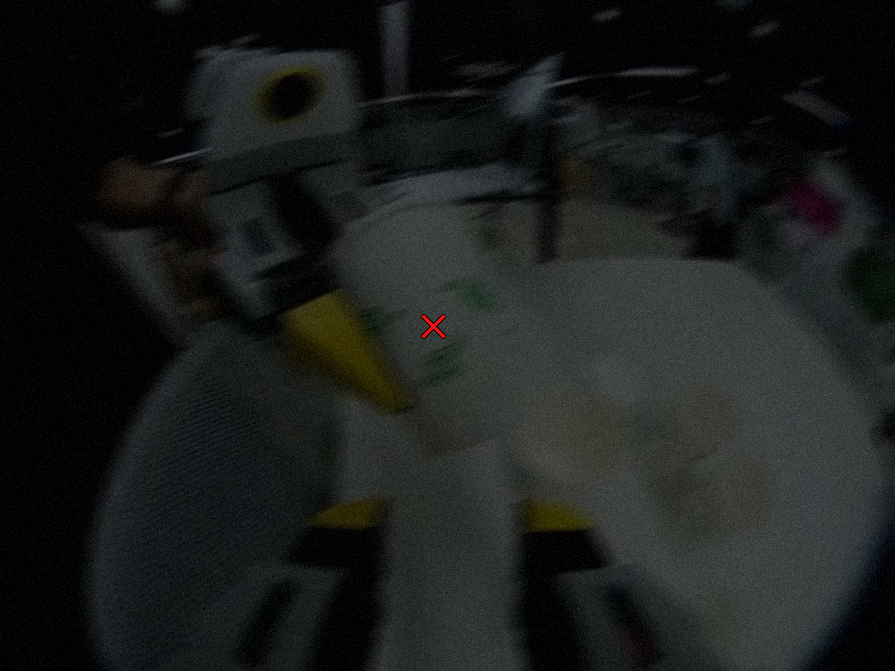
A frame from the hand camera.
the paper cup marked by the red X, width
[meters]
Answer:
approx. 0.045 metres
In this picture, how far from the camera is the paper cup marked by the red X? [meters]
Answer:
approx. 0.087 metres
